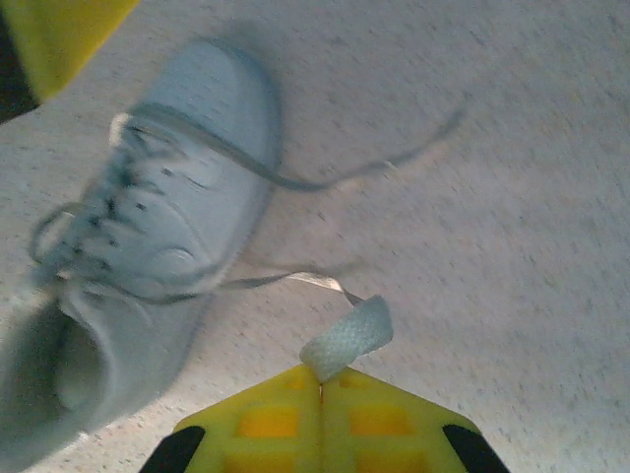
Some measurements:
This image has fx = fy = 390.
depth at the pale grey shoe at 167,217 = 9.0 in
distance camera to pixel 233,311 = 11.5 in
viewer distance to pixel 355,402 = 2.8 in
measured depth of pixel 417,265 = 10.7 in
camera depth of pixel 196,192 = 9.3 in
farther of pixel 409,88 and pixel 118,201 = pixel 409,88
